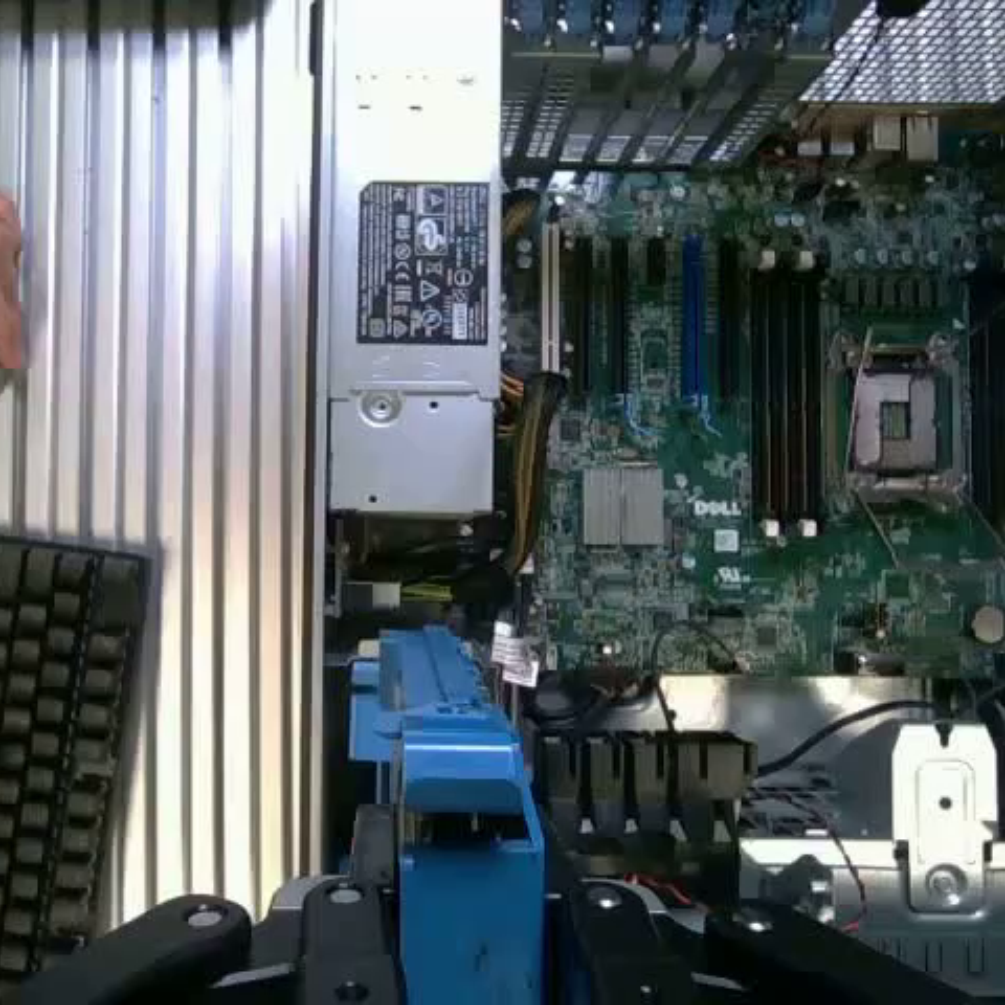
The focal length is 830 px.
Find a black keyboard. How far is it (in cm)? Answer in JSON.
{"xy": [28, 629], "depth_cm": 44.6}
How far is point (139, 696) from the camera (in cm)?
48.1
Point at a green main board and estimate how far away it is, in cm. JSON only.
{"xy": [895, 587], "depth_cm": 45.2}
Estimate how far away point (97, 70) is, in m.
0.497
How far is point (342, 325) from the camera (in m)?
0.315
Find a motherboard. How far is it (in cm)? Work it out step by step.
Position in the image: (800, 451)
Edges: (782, 147), (782, 675)
Apparent size = 675 - 147 = 528 px
Actual size ≈ 29.3 cm
Depth = focal length · actual size / apparent size = 830 · 29.3 / 528 = 46.1 cm
